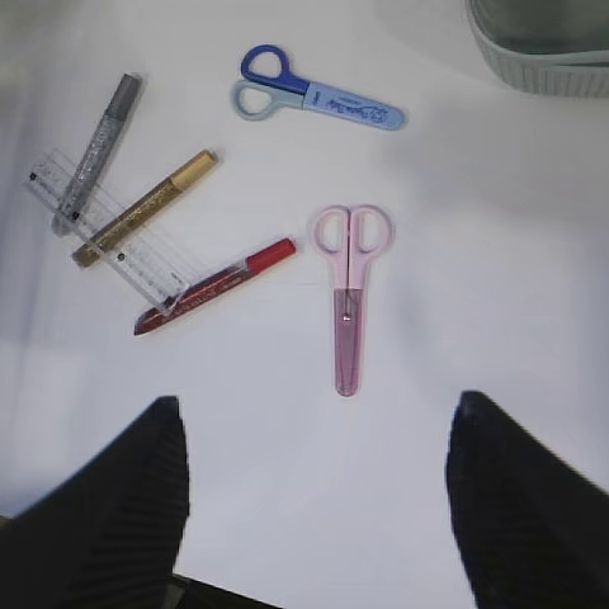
teleop check: sideways distance from claw to the scissors at <289, 91>, in cm? Format: JSON Positive means right.
Answer:
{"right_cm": -1.0}
What's the approach-axis offset to the scissors at <289, 91> from the fingertips, in cm? Format: JSON
Answer:
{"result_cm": 34.4}
Work out whether, in its camera frame, the gripper shifts up or down to point straight at the scissors at <289, 91>. Format: JSON
Answer:
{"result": "up"}
